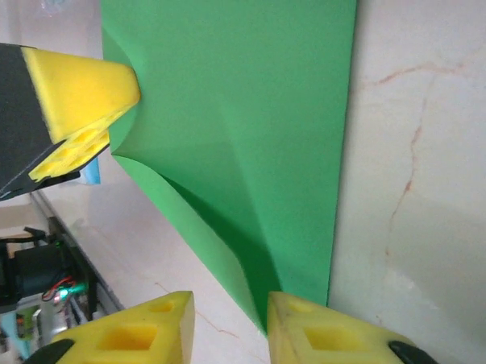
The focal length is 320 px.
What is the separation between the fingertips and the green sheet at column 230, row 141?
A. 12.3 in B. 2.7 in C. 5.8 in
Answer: B
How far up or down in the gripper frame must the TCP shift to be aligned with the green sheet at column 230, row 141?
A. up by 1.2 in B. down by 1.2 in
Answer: A
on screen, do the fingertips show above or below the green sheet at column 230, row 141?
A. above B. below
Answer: B
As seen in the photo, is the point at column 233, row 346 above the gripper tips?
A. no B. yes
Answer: A
